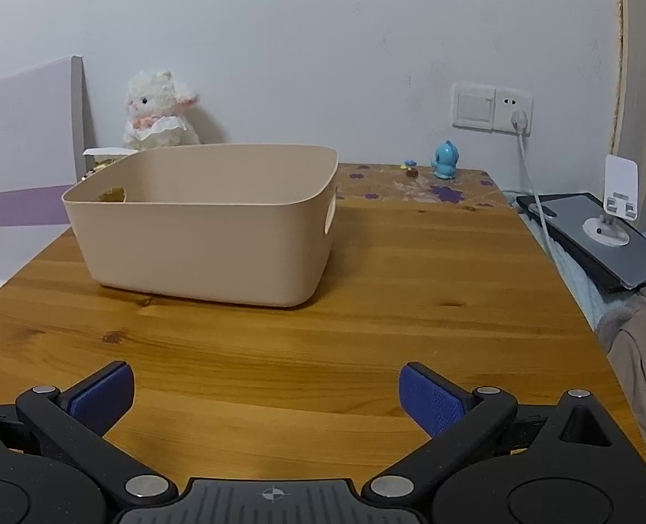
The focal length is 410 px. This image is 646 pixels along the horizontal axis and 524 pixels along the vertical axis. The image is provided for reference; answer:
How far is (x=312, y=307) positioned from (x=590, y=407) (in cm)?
34.5

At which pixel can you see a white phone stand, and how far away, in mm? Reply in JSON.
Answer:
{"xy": [616, 201], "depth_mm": 565}

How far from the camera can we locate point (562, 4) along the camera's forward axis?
0.613 meters

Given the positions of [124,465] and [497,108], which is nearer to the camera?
[124,465]

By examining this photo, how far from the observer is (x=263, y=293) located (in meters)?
0.390

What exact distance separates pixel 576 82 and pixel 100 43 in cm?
101.5

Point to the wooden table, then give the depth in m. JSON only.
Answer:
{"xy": [330, 325], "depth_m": 0.392}

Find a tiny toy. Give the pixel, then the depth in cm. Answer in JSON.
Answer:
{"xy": [410, 168], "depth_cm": 75.9}

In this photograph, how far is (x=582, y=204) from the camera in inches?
28.93

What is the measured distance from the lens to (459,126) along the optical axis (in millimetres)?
773

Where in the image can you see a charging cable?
(530, 180)

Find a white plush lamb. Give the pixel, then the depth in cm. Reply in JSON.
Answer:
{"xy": [160, 109], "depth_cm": 69.4}

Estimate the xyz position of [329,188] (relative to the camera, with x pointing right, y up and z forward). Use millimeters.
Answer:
(7, 70, 393)

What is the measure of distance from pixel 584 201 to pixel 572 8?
407 mm

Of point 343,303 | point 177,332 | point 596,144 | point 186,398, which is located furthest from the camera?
point 596,144

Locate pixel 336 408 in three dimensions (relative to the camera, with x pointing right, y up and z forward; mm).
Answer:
(12, -112, 305)

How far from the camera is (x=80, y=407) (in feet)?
0.283

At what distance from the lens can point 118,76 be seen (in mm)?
755

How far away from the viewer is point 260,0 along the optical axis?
673 millimetres

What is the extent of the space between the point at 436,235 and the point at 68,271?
50.1 cm

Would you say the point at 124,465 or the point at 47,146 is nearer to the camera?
the point at 124,465

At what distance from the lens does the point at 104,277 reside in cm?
42.5

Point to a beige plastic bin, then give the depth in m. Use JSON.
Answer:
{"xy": [203, 235], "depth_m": 0.360}
